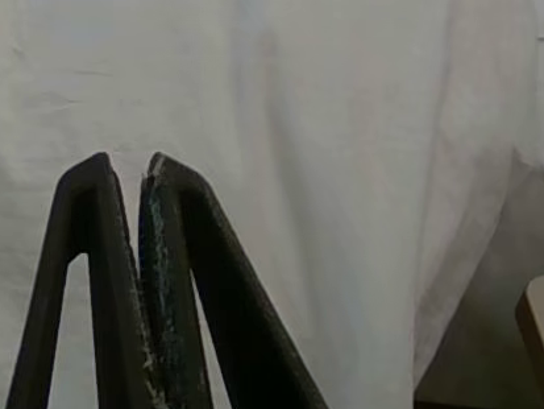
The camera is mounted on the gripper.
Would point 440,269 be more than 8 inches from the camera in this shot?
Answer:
yes
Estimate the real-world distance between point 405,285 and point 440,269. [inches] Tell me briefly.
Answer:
Straight-line distance, point 405,285 to point 440,269: 1.5 inches.
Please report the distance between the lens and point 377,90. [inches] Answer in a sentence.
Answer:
The camera is separated from point 377,90 by 18.9 inches.
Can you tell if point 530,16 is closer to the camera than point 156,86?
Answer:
no
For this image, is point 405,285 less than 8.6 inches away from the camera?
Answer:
no
